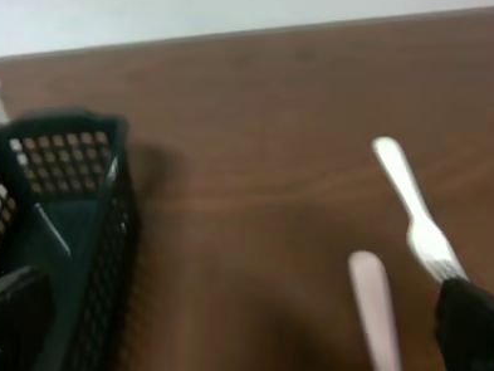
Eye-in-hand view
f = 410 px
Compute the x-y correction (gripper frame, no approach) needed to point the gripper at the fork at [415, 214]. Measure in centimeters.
right: 13.9 cm, down: 10.9 cm

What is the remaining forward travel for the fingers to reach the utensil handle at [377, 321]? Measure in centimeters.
about 12.6 cm

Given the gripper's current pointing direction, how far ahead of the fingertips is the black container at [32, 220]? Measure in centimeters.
about 23.0 cm

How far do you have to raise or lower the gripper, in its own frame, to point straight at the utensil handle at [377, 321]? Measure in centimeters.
down: 13.9 cm

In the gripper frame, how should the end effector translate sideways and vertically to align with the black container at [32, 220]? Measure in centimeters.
left: 18.7 cm, down: 13.0 cm

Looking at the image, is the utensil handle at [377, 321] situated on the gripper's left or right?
right

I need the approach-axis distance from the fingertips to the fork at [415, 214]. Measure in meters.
about 0.209 m

